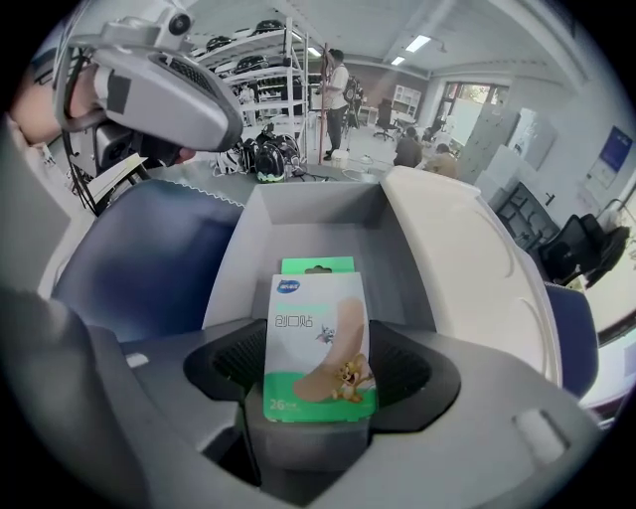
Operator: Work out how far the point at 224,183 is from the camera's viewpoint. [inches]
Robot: I'd say 62.3 in.
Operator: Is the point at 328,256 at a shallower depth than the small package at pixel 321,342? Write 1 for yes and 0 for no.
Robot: 0
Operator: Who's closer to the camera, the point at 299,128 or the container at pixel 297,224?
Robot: Going with the container at pixel 297,224.
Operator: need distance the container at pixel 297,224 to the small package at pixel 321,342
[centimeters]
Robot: Just about 12.6 cm.
